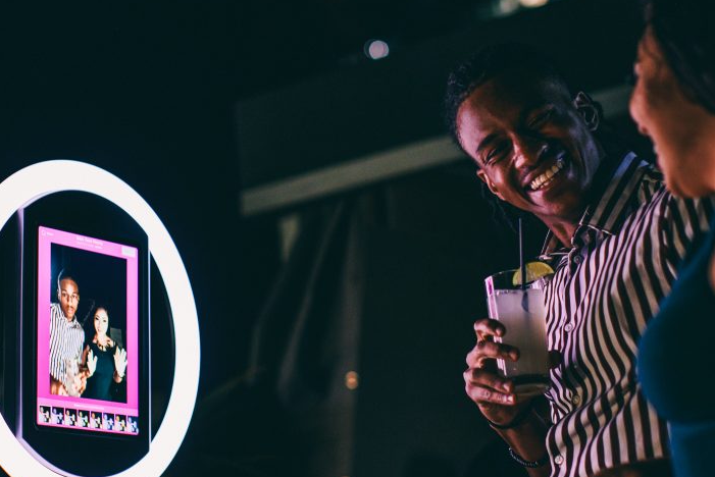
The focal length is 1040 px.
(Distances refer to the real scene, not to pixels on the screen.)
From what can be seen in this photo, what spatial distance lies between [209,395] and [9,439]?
47.1 inches

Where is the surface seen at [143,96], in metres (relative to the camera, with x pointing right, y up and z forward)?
(-0.64, 0.43, 3.13)

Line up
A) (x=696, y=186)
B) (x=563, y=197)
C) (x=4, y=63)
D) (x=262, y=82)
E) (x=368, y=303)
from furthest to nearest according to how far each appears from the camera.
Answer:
(x=262, y=82) > (x=368, y=303) > (x=4, y=63) > (x=563, y=197) > (x=696, y=186)

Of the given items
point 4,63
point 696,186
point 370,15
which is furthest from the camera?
point 370,15

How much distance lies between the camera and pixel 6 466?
1.61 m

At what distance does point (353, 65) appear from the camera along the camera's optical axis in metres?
3.54

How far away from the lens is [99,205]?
2531mm

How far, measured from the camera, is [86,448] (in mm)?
1801

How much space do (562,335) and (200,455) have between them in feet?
4.87

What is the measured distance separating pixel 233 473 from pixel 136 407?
114cm

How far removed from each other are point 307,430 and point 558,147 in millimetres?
1819

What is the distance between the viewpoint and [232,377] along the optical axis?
3.32m

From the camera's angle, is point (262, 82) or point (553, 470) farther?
point (262, 82)

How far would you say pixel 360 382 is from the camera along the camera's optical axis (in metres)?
3.15

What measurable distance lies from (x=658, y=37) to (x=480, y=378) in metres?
0.60

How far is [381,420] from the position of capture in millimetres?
3150

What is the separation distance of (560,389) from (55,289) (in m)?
0.86

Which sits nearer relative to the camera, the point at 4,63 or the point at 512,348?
the point at 512,348

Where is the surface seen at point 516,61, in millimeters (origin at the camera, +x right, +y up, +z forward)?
(250, 278, 1645)

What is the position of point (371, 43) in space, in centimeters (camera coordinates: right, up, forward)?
(7, 93, 498)

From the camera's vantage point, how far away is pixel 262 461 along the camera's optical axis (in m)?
3.07

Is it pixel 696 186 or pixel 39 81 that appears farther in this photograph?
pixel 39 81

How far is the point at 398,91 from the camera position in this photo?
134 inches
